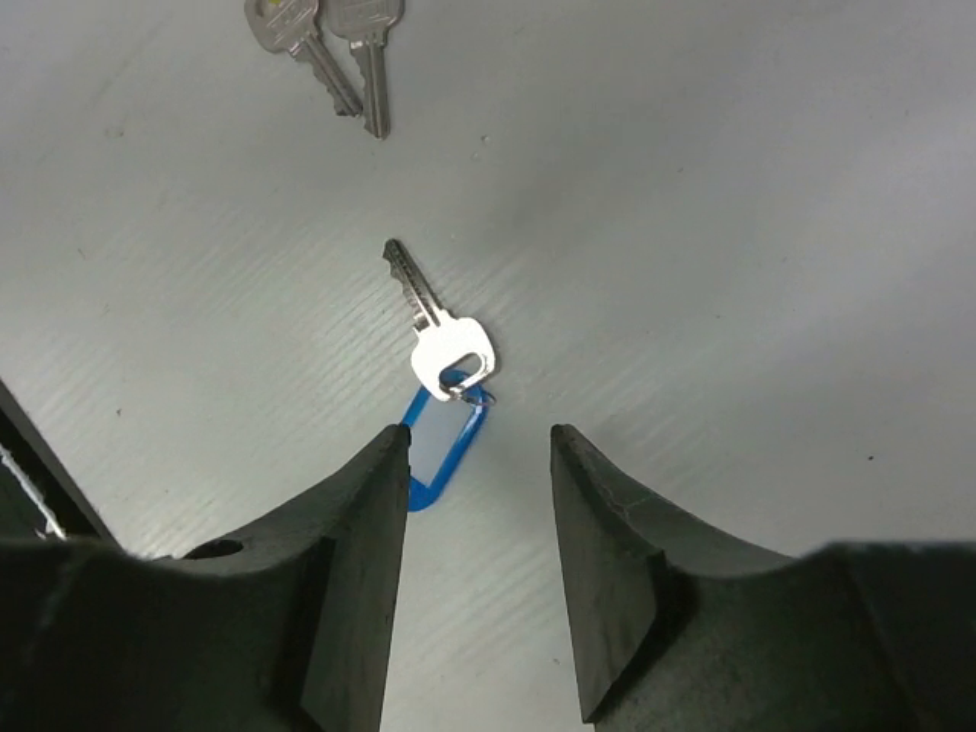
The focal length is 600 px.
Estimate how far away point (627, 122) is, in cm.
16.9
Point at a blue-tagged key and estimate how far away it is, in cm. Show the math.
Location: (446, 427)
Opposite edges: (407, 426), (461, 458)
Span in pixels = √((461 - 407)² + (458 - 426)²) = 63 px
True span ≈ 2.0 cm
Depth = focal length · true span / span in pixels = 600 · 2.0 / 63 = 19.0 cm
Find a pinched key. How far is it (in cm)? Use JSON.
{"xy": [449, 339], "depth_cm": 18.1}
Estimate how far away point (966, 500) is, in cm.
15.7
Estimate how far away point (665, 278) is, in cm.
16.9
